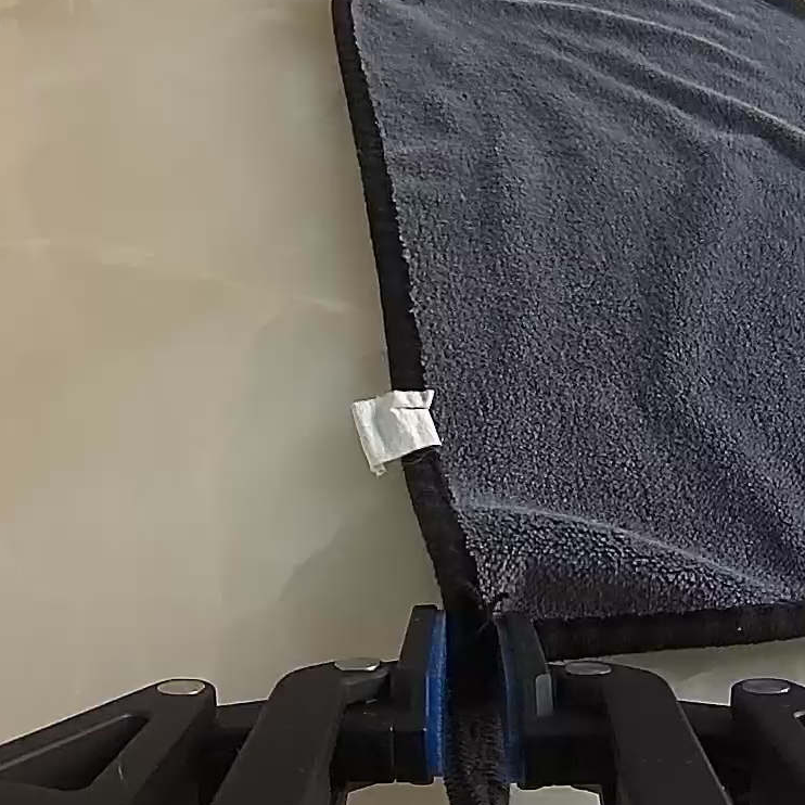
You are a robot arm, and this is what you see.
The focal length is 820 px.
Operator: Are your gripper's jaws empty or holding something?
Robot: Holding a corner of the cloth
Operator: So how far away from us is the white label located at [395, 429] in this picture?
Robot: Roughly 19.8 centimeters.
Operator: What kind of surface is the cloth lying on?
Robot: A smooth, cream-coloured surface
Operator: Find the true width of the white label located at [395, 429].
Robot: Roughly 1.9 centimeters.
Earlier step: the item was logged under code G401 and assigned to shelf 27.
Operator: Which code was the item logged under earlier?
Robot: The item was logged under code G401.
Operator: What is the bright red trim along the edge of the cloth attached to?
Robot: The trim along the cloth's edge is black, not red, and it borders a grey fabric.
